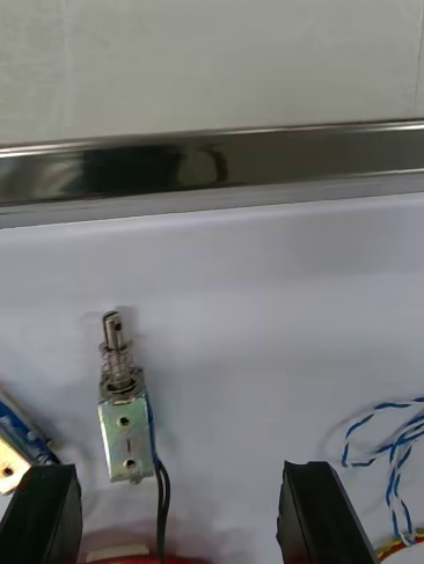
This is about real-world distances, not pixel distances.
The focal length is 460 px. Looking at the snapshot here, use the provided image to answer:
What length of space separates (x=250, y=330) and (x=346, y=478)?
7.6 cm

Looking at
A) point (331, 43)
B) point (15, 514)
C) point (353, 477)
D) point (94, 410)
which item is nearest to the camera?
point (15, 514)

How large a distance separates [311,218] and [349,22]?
5.2 cm

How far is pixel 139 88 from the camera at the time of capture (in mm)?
113

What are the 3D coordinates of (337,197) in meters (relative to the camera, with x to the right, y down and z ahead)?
(0.036, -0.024, 0.133)

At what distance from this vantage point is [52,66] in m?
0.107

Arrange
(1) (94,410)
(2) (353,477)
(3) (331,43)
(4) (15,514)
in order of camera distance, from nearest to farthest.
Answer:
(4) (15,514)
(3) (331,43)
(1) (94,410)
(2) (353,477)

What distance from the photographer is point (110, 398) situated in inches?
5.12

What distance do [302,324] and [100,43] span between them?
0.099 meters

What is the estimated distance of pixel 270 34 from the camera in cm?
11.5

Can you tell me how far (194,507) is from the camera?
0.539ft

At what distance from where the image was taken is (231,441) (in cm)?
15.7

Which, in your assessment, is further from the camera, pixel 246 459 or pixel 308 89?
pixel 246 459

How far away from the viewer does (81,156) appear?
8.7 cm

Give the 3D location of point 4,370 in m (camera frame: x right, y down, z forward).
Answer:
(-0.061, 0.026, 0.131)

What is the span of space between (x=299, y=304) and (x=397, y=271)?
0.033 meters

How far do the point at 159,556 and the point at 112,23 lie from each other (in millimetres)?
160

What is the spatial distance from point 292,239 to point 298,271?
11 millimetres

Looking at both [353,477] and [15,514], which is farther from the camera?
[353,477]

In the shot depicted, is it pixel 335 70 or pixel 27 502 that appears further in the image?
pixel 335 70

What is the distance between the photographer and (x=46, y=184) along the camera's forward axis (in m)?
0.088

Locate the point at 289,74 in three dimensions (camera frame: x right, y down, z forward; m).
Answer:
(0.020, -0.055, 0.119)

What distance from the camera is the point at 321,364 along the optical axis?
15.3 cm
